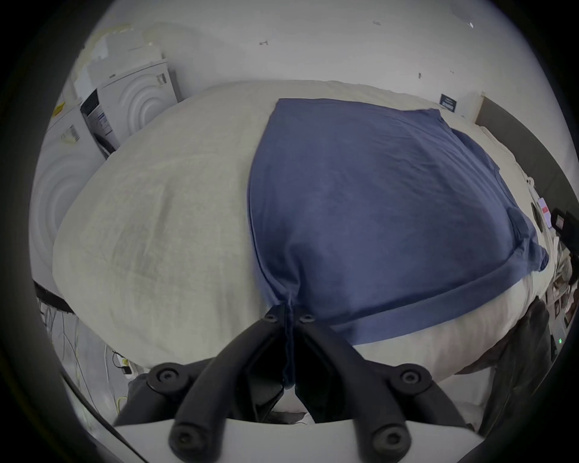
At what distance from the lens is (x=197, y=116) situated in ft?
1.169

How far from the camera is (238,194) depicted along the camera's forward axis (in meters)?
0.179

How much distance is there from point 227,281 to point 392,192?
196 millimetres

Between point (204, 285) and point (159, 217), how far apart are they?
0.372 feet

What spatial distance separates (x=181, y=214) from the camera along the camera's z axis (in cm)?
16.9

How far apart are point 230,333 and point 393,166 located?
0.266 meters

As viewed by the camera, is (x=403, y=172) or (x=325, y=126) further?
(x=325, y=126)

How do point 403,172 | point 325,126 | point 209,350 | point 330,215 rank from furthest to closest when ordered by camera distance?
point 325,126, point 403,172, point 330,215, point 209,350

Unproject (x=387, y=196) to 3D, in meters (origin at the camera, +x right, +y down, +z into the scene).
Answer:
(0.111, -0.041, 0.172)

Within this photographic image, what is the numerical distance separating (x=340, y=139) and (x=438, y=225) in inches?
7.18

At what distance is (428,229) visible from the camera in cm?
15.0

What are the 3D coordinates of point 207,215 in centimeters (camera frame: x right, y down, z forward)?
(-8.6, -1.7, 16.6)

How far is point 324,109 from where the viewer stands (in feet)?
0.964

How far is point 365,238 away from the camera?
0.147 metres

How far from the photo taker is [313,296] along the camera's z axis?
0.122 m

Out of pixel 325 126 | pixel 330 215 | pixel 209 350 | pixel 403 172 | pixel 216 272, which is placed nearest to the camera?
pixel 209 350

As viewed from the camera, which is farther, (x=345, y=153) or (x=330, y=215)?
(x=345, y=153)

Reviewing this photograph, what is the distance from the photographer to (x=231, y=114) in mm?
328

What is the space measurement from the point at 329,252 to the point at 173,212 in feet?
0.581

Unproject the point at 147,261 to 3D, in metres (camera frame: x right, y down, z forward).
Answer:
(-0.150, 0.031, 0.139)

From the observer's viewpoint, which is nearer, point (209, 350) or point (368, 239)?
point (209, 350)

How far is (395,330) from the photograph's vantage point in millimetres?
110

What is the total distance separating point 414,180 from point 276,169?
18.4 cm
